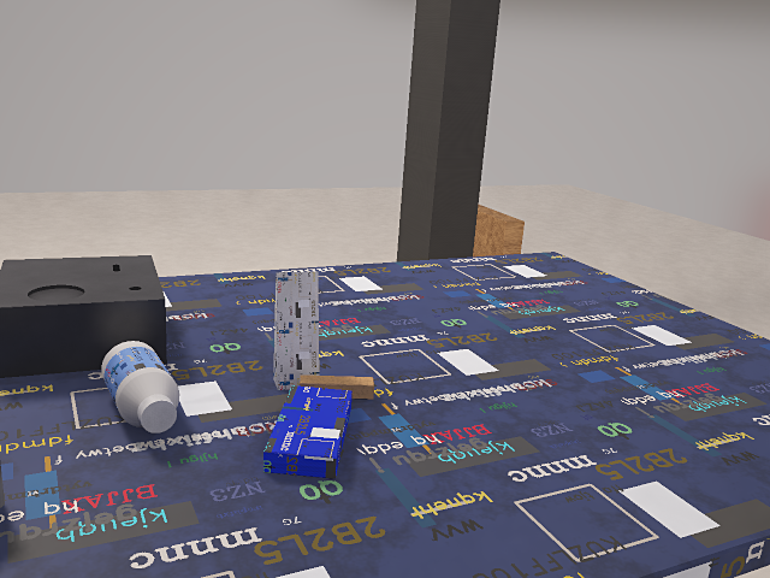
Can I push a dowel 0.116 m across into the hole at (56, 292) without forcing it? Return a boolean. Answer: false
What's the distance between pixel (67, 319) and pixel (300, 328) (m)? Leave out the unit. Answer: 0.231
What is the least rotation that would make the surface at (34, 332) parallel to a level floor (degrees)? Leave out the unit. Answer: 90
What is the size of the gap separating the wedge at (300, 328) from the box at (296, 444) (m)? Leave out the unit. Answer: 0.032
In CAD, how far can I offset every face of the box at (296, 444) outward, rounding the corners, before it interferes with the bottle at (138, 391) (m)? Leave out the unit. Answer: 0.083
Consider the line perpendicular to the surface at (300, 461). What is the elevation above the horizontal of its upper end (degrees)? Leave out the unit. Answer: 1
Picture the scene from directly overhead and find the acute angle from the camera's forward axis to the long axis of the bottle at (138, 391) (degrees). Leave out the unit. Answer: 31
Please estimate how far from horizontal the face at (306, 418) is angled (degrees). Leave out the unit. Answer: 0
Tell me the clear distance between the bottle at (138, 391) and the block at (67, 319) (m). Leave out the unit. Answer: 0.056
